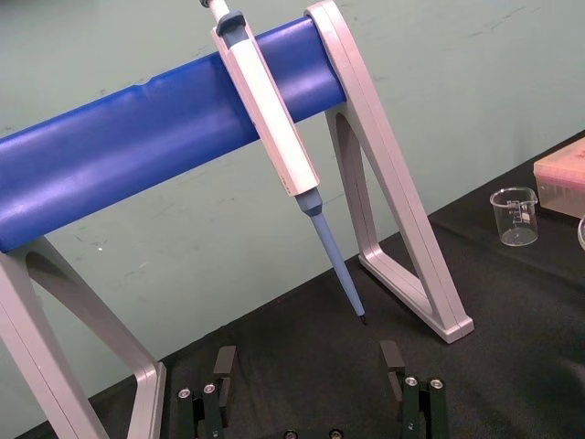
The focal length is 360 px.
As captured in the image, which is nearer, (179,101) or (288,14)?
(179,101)

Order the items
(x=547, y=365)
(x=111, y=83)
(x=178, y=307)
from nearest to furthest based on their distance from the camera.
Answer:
1. (x=547, y=365)
2. (x=111, y=83)
3. (x=178, y=307)

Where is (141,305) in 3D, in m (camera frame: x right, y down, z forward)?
(-0.287, 0.160, 0.671)

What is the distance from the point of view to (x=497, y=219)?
1.088 feet

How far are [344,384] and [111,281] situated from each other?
20.47 inches

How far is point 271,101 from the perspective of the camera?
231mm

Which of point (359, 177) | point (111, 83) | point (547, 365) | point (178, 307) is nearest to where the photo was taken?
point (547, 365)

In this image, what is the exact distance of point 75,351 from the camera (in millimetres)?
665

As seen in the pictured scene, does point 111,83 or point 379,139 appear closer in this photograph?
point 379,139

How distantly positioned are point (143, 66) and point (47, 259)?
399 mm

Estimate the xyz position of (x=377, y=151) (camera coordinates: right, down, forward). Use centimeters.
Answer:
(5.8, -4.9, 25.8)

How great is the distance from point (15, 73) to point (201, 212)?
34.2 centimetres

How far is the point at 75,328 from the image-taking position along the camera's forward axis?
64.8 centimetres

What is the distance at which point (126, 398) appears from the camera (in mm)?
375

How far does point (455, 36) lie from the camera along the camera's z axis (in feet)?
2.31

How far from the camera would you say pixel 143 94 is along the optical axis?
25.1 cm

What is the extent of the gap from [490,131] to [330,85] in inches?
26.58

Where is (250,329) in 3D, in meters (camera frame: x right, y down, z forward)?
(-0.048, 0.118, 0.390)

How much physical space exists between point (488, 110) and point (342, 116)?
2.035ft

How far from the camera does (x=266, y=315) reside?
401 mm

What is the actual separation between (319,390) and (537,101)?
2.744ft

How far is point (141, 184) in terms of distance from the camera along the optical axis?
0.26 m

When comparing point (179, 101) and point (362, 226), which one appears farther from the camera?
point (362, 226)
